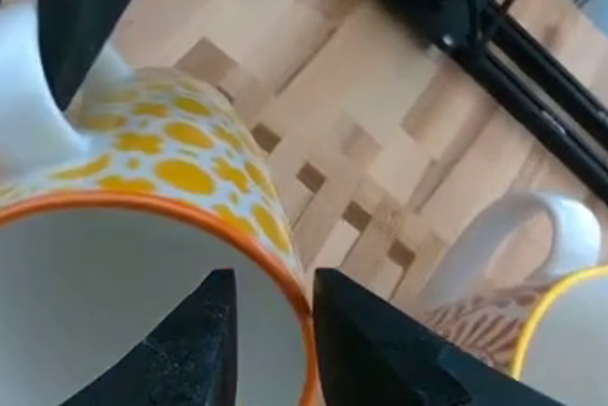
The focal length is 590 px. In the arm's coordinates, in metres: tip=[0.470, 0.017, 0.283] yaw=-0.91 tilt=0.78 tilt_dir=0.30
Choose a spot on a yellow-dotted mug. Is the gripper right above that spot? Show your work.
Yellow-dotted mug: pixel (131, 205)
Spot straight below the gripper: (279, 287)
Offset right in the image ≈ -0.029 m
Offset up in the image ≈ 0.012 m
Image right, in the arm's axes = (cos(yaw), sin(yaw)) = (cos(-0.91), sin(-0.91)) = (0.614, -0.790)
Image up, in the arm's axes = (-sin(yaw), cos(yaw)) = (0.790, 0.614)
Move = offset right * image right + offset up * image up = -0.029 * (0.614, -0.790) + 0.012 * (0.790, 0.614) = (-0.008, 0.030) m
Target = tip + move = (0.470, 0.017) + (-0.008, 0.030) = (0.462, 0.047) m
Length of the move = sqrt((-0.008)^2 + 0.030^2) = 0.031 m
Lined up (within 0.02 m)? 0.031 >= 0.02, so no
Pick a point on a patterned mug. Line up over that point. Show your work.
Patterned mug: pixel (594, 333)
Spot straight below the gripper: (279, 287)
Offset right in the image ≈ 0.112 m
Offset up in the image ≈ -0.001 m
Image right, in the arm's axes = (cos(yaw), sin(yaw)) = (cos(-0.91), sin(-0.91)) = (0.614, -0.790)
Image up, in the arm's axes = (-sin(yaw), cos(yaw)) = (0.790, 0.614)
Move = offset right * image right + offset up * image up = 0.112 * (0.614, -0.790) + (-0.001) * (0.790, 0.614) = (0.068, -0.089) m
Target = tip + move = (0.470, 0.017) + (0.068, -0.089) = (0.538, -0.072) m
Length of the move = sqrt(0.068^2 + (-0.089)^2) = 0.112 m
Lined up already (within 0.02 m)? 0.112 >= 0.02, so no
